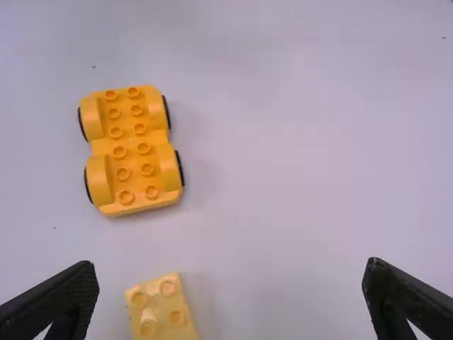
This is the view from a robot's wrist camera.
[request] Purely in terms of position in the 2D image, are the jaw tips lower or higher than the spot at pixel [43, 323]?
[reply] In the 2D image, the jaw tips appear higher than the spot at pixel [43, 323].
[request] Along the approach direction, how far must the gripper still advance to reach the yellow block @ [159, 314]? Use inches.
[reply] 1.3 inches in the pointing direction.
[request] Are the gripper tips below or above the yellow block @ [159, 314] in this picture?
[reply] The gripper tips appear above the yellow block @ [159, 314] in the picture.
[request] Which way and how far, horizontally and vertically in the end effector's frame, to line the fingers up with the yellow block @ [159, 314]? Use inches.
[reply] You'd move 1.5 inches to the left and 2.6 inches down.
